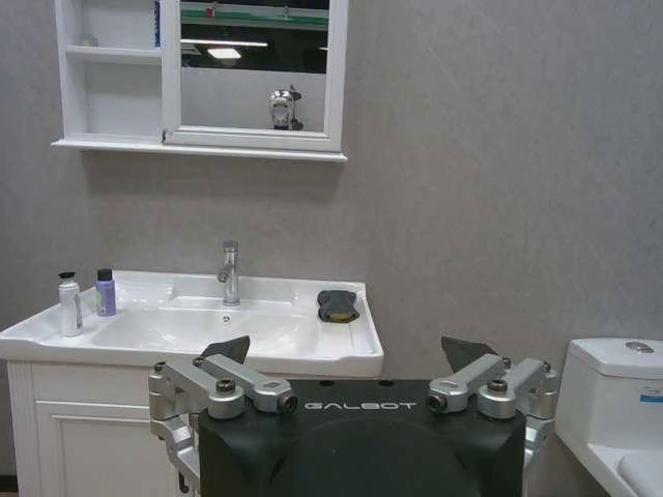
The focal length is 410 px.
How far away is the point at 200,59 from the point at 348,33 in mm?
397

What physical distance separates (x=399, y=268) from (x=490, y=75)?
1.931ft

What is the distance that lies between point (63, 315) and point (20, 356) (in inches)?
4.52

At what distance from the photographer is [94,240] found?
1.22 meters

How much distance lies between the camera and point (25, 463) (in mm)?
846

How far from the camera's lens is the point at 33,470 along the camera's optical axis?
2.800ft

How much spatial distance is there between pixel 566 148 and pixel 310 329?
0.86 meters

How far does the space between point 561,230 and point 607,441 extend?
1.990 feet

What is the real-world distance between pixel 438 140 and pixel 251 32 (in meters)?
0.57

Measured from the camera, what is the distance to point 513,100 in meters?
1.10

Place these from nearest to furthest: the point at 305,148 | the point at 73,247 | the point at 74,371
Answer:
the point at 74,371 → the point at 305,148 → the point at 73,247

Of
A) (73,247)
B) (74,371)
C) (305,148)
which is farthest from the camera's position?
(73,247)

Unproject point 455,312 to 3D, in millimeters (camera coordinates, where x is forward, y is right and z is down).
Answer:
(1236, 395, 189)

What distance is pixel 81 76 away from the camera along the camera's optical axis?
1.13m

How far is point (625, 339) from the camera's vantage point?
122.6cm

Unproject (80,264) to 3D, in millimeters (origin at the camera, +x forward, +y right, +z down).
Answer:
(1238, -755, 44)

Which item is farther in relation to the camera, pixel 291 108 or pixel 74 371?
pixel 291 108

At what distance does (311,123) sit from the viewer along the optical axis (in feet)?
3.53

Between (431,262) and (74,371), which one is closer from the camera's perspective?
(74,371)

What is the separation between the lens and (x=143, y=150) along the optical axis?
3.458 ft

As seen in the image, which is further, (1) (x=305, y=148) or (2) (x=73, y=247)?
(2) (x=73, y=247)

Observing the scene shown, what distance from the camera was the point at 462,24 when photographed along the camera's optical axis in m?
1.06

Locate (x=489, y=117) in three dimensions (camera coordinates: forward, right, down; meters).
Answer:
(1.109, 0.450, -0.366)
